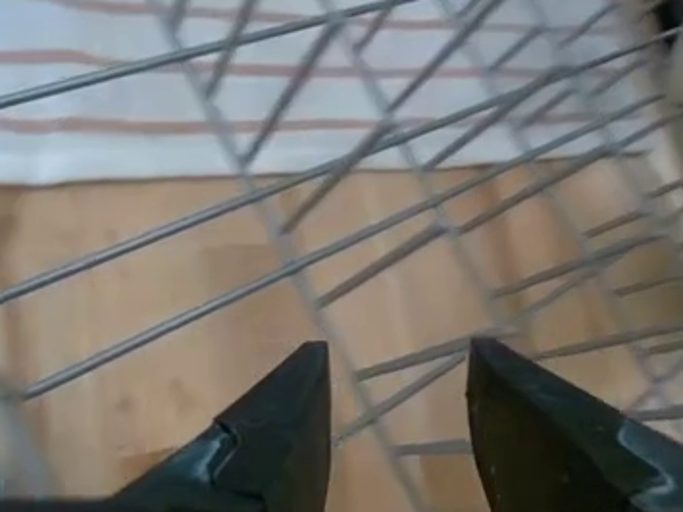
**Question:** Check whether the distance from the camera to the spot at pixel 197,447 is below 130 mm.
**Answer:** Yes

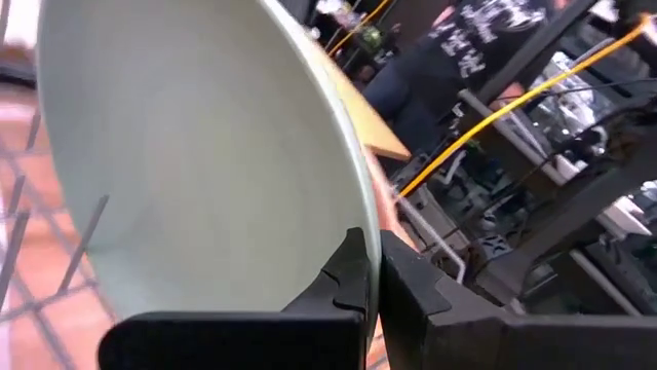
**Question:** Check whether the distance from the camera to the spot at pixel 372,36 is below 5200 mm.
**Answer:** Yes

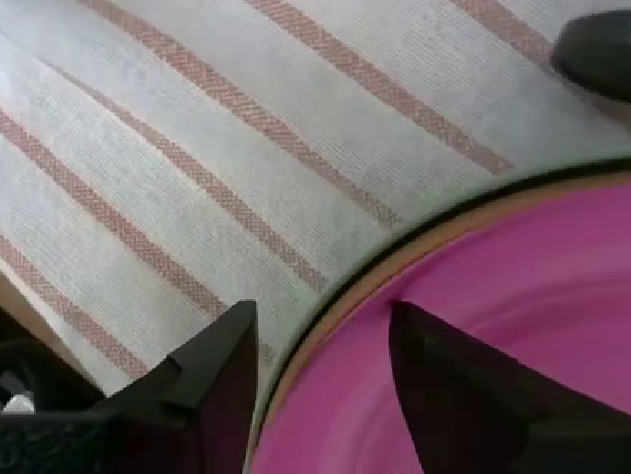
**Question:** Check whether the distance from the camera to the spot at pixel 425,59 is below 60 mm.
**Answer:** No

